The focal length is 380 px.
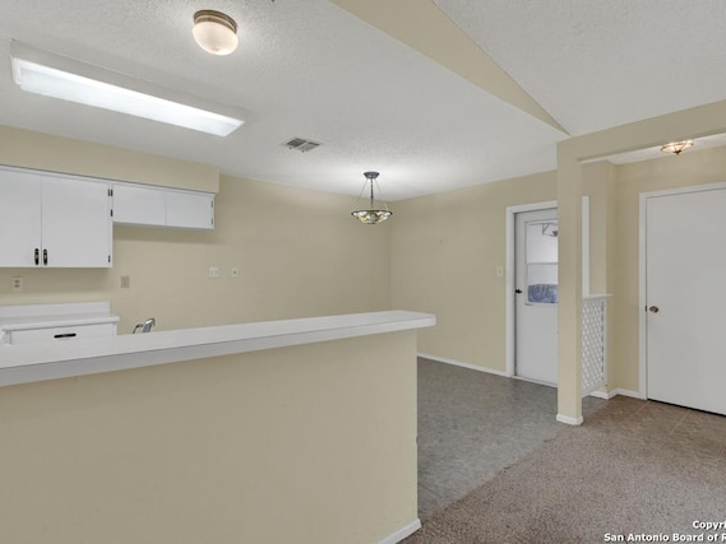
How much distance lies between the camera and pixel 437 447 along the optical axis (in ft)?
9.09

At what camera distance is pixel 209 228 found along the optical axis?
12.9 feet

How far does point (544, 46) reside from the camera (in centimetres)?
208

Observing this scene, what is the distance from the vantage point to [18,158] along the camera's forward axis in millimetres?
2917

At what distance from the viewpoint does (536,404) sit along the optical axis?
363 cm

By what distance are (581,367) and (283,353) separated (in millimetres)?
2832

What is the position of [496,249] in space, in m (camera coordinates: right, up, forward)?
(1.67, 0.29, 4.64)

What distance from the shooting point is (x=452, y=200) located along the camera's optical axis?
515cm

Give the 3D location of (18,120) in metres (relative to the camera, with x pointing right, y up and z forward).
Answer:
(-2.51, 1.11, 2.77)

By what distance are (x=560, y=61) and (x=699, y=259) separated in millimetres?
2546

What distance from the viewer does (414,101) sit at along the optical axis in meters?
2.40

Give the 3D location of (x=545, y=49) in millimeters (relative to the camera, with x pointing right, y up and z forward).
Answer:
(1032, 1262, 2105)

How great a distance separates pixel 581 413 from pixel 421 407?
137cm

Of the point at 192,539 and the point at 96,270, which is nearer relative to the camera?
the point at 192,539

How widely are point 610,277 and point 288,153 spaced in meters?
3.52

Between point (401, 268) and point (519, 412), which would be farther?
point (401, 268)

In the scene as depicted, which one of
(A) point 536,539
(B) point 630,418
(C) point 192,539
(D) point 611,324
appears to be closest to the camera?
(C) point 192,539

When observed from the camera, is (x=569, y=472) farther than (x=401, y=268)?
No

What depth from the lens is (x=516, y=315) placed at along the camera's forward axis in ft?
15.0

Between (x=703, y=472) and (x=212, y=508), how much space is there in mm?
2936

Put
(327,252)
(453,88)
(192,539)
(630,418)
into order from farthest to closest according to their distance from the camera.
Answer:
(327,252), (630,418), (453,88), (192,539)

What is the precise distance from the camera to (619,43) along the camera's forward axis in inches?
78.9

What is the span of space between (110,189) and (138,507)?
3.05 meters
